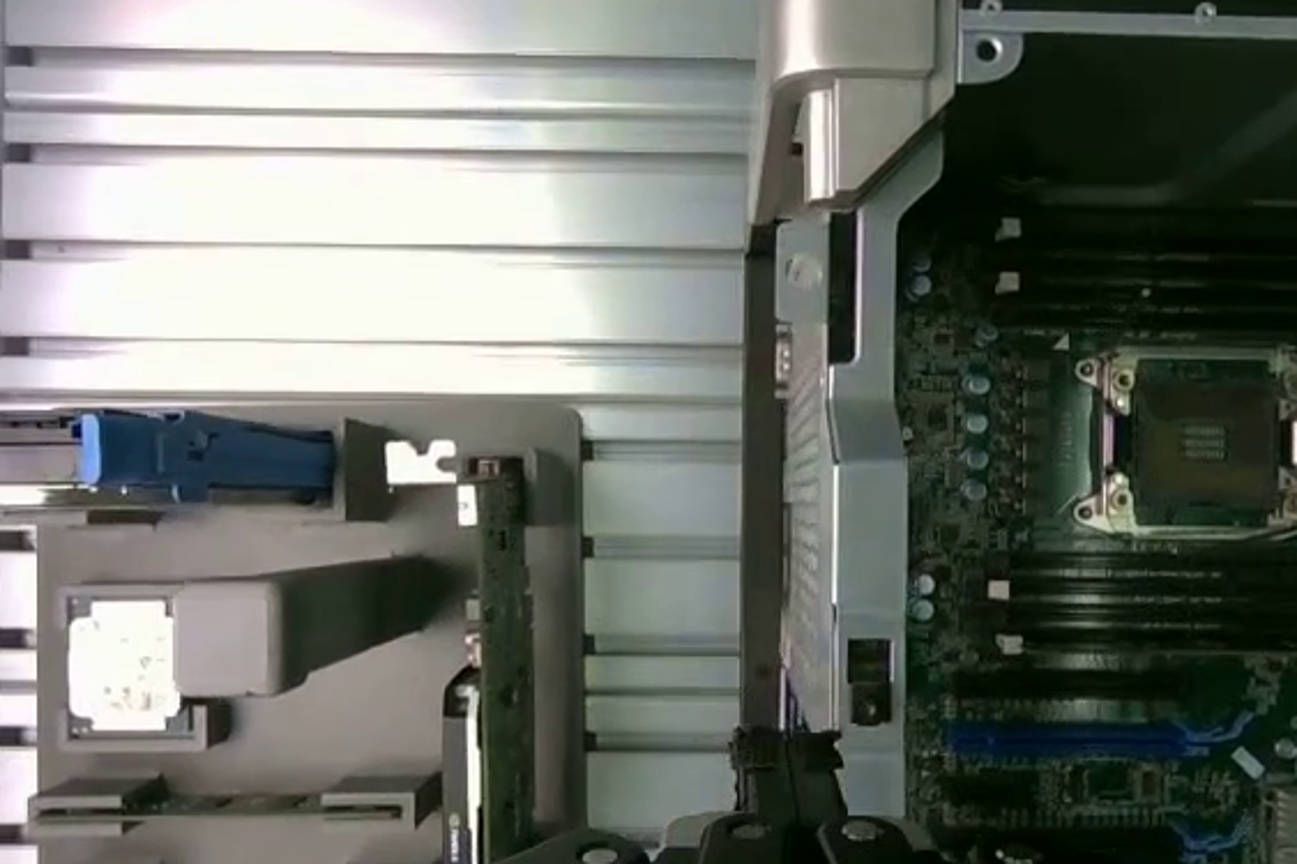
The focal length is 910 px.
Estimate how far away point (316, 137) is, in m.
0.37
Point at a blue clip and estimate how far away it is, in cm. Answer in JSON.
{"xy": [192, 455], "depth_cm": 24.1}
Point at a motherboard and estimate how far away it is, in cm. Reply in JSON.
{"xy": [1189, 427], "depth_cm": 35.5}
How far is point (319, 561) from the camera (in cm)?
36.7
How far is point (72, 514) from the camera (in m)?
0.33
